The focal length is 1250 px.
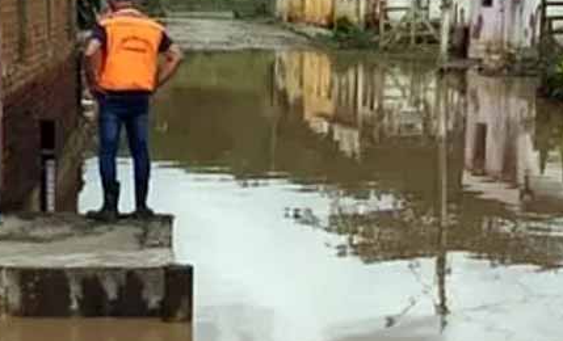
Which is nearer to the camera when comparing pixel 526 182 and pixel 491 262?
pixel 491 262

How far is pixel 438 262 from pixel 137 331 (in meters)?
3.06

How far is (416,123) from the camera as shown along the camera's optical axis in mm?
18909

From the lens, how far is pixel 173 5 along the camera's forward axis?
7423cm

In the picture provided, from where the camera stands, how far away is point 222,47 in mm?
38421

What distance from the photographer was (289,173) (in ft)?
46.1

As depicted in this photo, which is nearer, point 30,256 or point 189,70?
point 30,256

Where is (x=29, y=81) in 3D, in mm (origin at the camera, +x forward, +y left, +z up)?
(11917, 2421, 850)

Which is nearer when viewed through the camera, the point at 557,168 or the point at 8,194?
the point at 8,194

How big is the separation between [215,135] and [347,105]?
4.76 m

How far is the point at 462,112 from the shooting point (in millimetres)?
20621

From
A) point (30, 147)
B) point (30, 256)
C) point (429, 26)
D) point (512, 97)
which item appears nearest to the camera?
point (30, 256)

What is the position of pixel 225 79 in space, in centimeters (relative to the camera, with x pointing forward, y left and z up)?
(2684, 122, 197)

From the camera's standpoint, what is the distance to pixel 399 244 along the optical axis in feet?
33.7

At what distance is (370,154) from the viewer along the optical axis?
51.5 feet

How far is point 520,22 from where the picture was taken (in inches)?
1237

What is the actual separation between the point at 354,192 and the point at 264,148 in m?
3.41

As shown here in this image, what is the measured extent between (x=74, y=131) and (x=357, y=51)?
21167 mm

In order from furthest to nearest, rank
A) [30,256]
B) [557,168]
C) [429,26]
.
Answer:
[429,26] > [557,168] > [30,256]

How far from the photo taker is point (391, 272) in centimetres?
927

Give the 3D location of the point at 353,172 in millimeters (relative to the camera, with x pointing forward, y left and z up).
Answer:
(14172, -817, -20)

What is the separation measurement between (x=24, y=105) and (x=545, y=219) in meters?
4.88

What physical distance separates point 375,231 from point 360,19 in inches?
1408
